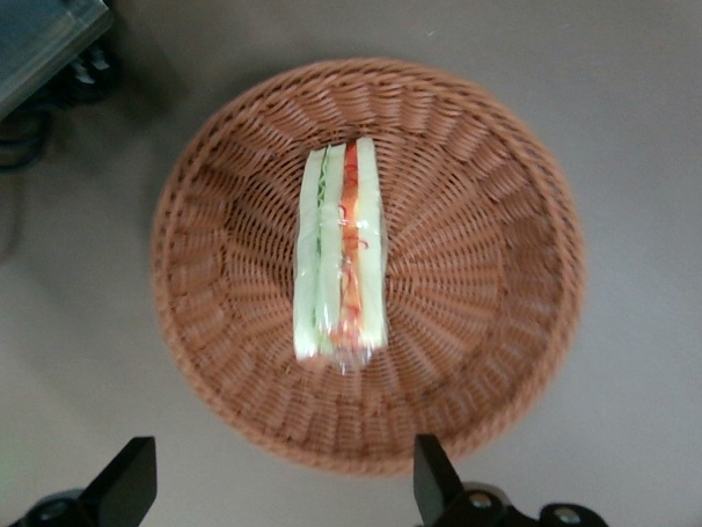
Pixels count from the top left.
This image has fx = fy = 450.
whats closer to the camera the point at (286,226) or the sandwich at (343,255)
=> sandwich at (343,255)
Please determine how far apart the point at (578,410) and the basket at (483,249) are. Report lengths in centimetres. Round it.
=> 16
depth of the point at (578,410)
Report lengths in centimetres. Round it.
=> 37
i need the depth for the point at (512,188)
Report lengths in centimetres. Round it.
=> 31
